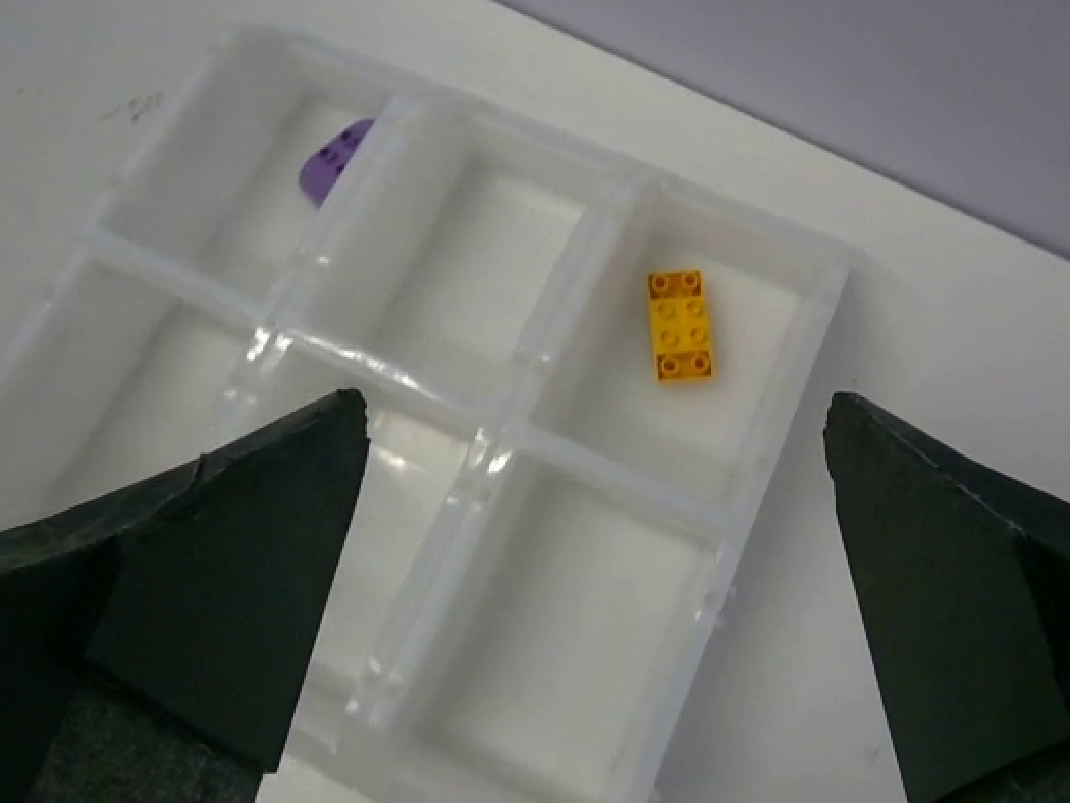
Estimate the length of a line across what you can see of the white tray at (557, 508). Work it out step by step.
True span ≈ 35.7 cm
Opposite edges: (43, 308), (731, 573)
Apparent span = √((731 − 43)² + (573 − 308)²) = 737 px
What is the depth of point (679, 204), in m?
0.45
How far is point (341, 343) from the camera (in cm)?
37.8
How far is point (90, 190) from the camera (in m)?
0.50
